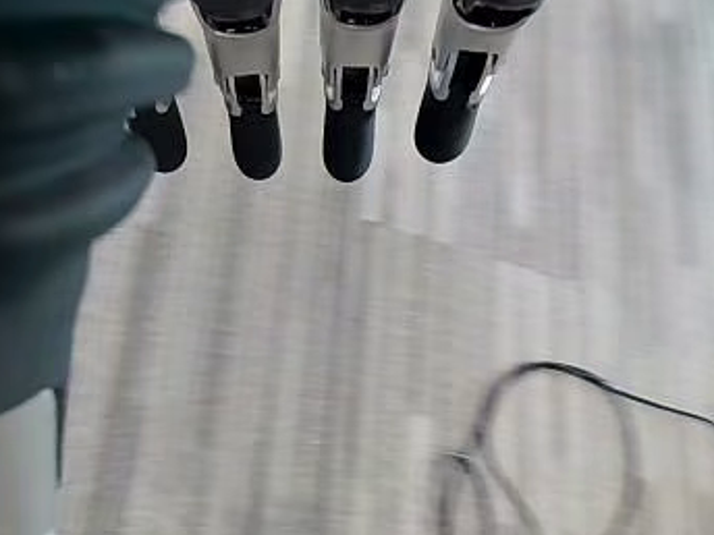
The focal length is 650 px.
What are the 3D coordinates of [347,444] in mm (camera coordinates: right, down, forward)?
(-9, 180, 652)

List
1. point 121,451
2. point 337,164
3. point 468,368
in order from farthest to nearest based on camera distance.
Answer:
1. point 468,368
2. point 121,451
3. point 337,164

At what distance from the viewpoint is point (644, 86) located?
0.996 meters

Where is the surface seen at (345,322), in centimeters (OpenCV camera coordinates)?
(-1.3, 5.9, 69.6)

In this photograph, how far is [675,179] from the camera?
3.194 ft

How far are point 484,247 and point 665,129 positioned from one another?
36.3 centimetres

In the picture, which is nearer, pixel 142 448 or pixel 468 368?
pixel 142 448

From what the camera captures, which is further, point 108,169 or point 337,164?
point 337,164

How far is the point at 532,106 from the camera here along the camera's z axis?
3.012 ft

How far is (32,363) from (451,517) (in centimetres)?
68.3

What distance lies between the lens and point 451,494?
0.689 meters

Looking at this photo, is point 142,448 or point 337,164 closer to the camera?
point 337,164

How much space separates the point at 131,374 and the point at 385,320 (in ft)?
0.927

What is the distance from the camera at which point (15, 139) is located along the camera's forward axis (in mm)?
46

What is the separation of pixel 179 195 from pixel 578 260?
0.513m

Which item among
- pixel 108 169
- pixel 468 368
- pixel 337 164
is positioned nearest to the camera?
pixel 108 169

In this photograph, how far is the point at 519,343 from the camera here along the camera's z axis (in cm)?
79.5

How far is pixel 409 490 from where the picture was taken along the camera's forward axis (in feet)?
2.195

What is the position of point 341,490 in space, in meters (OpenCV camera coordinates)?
(-0.015, 0.221, 0.634)

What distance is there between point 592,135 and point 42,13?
97.1cm

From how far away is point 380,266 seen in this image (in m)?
0.741

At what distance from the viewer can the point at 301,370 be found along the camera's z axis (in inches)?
25.72

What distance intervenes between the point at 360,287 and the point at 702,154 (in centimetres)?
58.2
